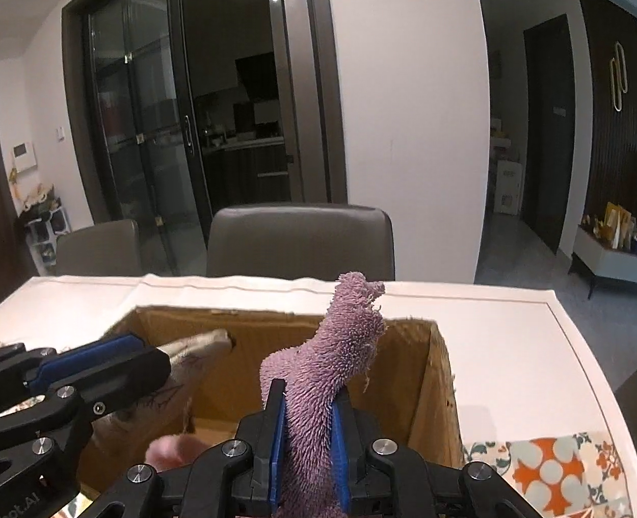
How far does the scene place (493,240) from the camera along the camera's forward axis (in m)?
2.381

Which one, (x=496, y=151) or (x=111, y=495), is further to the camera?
(x=496, y=151)

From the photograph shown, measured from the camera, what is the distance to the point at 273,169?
3.224 metres

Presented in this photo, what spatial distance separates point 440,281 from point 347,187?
0.588 m

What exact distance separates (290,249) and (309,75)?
100.0 centimetres

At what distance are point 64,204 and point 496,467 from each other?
2373 mm

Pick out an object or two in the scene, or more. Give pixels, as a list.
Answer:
- cardboard box (433, 387)

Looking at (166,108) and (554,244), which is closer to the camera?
(166,108)

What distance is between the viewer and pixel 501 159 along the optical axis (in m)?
2.749

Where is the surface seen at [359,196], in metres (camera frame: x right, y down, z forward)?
(0.168, -0.259, 1.271)

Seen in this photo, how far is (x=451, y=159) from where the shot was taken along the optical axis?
43.85 inches

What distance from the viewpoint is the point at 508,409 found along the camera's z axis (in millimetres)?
261

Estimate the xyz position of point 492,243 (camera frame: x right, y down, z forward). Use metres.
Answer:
(1.436, -0.167, 2.324)

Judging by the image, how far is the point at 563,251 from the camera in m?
1.972

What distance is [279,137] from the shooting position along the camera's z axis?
3.114 m

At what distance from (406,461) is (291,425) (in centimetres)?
4.2

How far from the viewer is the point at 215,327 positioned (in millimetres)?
209
